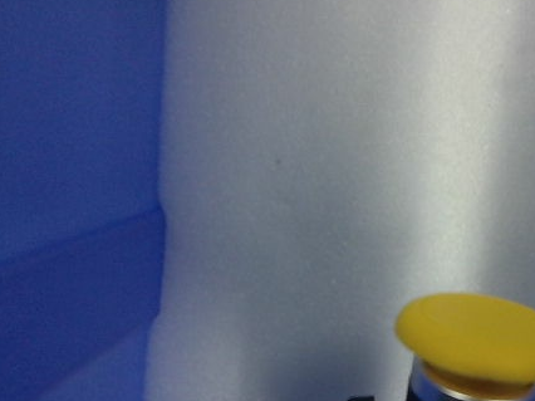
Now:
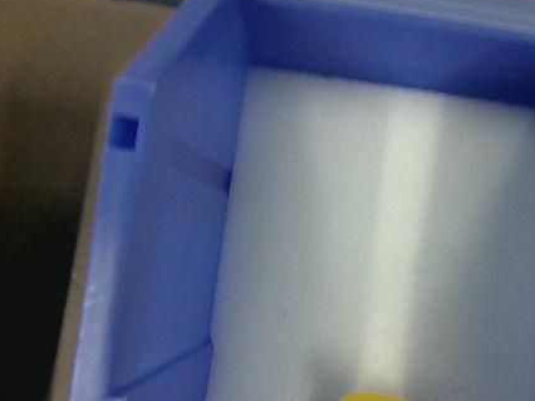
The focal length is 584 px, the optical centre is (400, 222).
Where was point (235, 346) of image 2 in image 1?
[201, 217]
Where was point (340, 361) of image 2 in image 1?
[375, 241]
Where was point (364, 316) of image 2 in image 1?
[413, 166]
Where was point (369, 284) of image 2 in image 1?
[421, 112]
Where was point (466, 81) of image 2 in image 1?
out of view
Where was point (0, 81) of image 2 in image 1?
out of view
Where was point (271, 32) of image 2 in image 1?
out of view
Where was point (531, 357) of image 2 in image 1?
out of view
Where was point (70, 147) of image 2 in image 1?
out of view
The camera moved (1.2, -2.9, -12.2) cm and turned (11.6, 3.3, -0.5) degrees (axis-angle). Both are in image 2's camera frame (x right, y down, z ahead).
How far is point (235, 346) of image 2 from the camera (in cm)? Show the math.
In image 1: (201, 217)
Lens distortion: small
Corrected for the turn = (201, 217) rotated by (-11.6, -3.3, 0.5) degrees = (158, 336)
Parallax in x = 158 - 235 = -77 px
Pixels from centre = 158 - 400 = -242 px
Depth = (focal length * move right - pixels from centre * move ahead) / parallax = (584 * 1.2 - (-242) * (-12.2)) / (-77) = (700.8 - 2952.4) / (-77) = -2251.6 / (-77) = 29.2 cm
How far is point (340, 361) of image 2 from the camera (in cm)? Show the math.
In image 1: (375, 241)
Lens distortion: small
Corrected for the turn = (375, 241) rotated by (-11.6, -3.3, 0.5) degrees = (339, 362)
Parallax in x = 339 - 340 = -1 px, too small to triangulate
Estimated depth: about 29.4 cm
